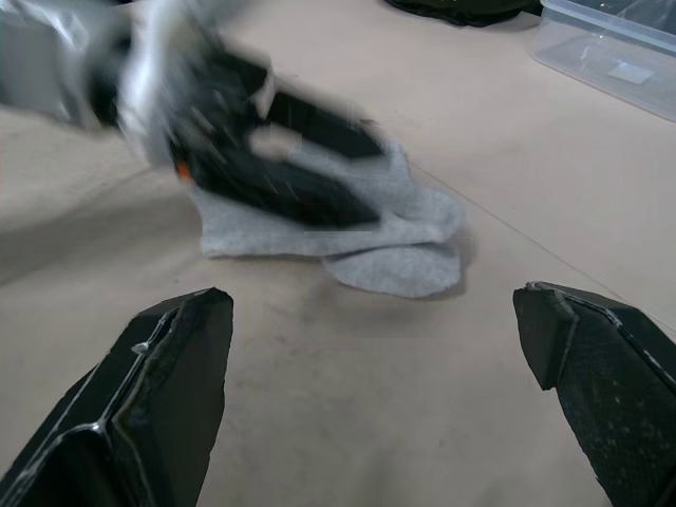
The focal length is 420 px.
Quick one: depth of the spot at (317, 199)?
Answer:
The depth is 6.4 inches.
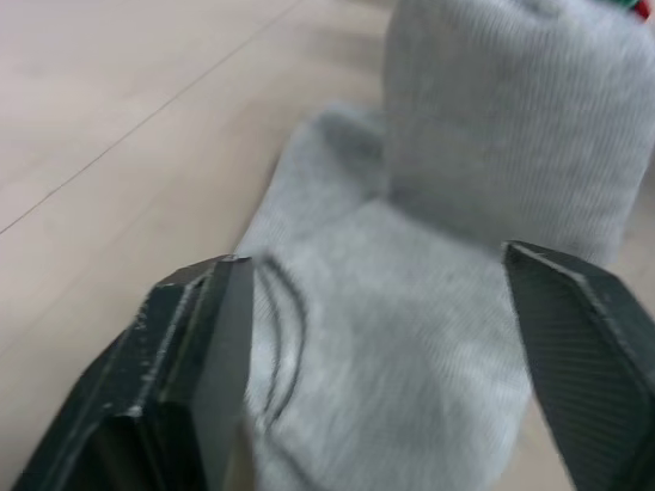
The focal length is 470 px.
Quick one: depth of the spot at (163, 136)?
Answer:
The depth is 8.6 inches.
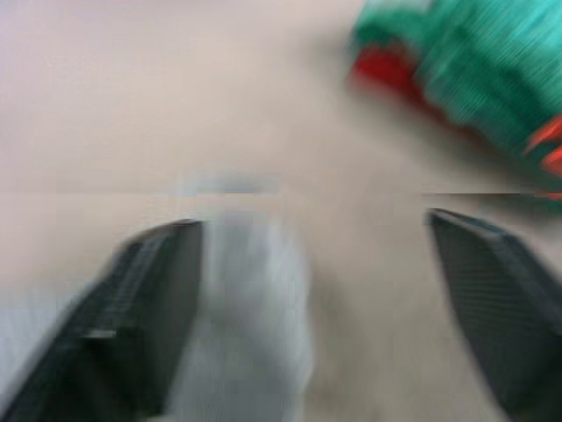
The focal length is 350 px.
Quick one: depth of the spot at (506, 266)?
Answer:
The depth is 2.6 inches.
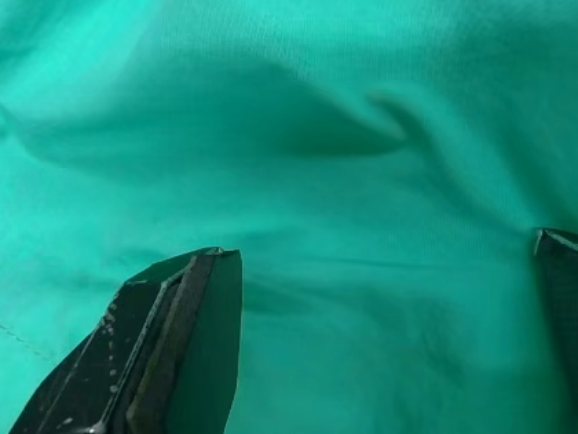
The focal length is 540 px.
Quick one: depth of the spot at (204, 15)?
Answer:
The depth is 3.8 inches.
